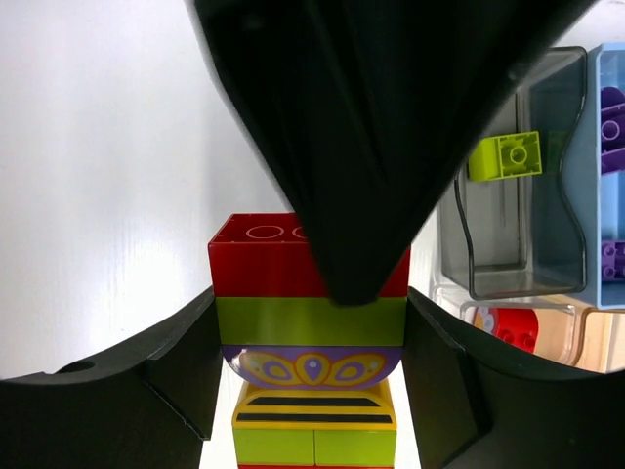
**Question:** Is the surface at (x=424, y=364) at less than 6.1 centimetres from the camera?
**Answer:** no

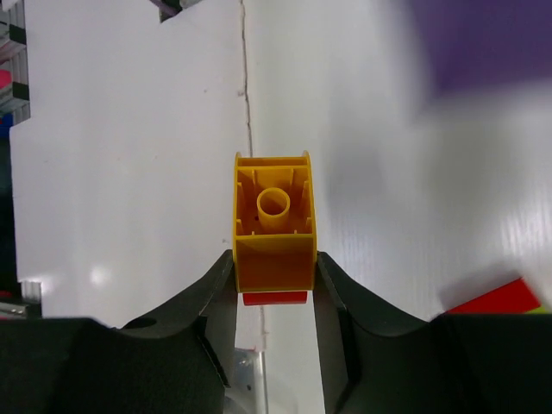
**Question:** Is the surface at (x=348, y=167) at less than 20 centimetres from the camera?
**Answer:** no

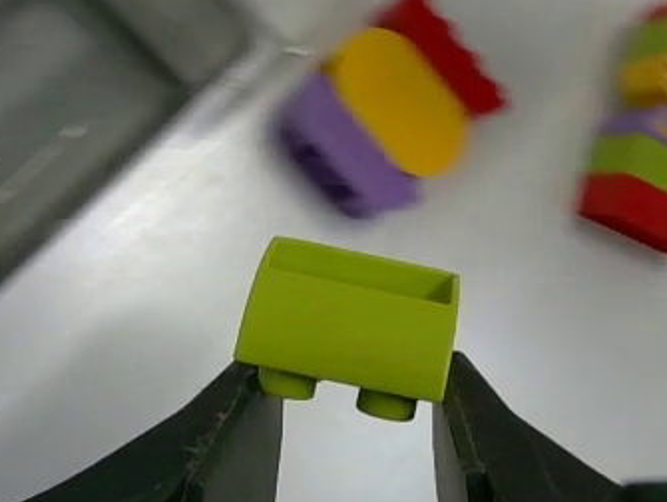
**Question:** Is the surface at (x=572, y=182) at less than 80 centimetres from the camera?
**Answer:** yes

